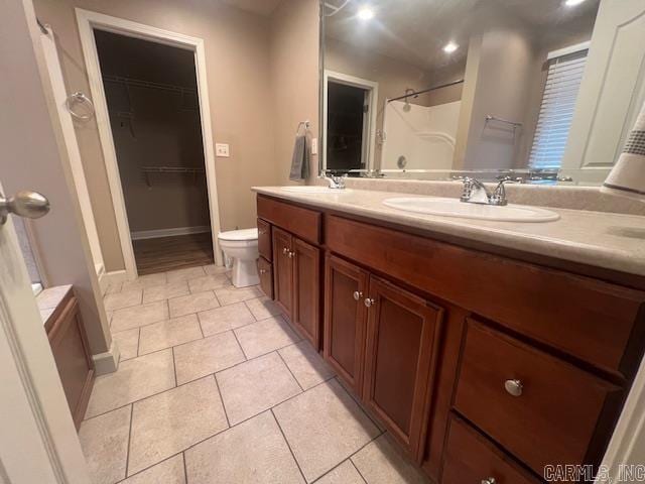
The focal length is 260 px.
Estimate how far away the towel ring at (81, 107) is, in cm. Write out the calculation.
Endpoints: (79, 91), (79, 120)
Physical span ≈ 21.1 cm
Span in the image = 120 − 91 = 29 px
Distance = focal length × physical span / span in the image = 260 × 21.1 / 29 = 189.2 cm
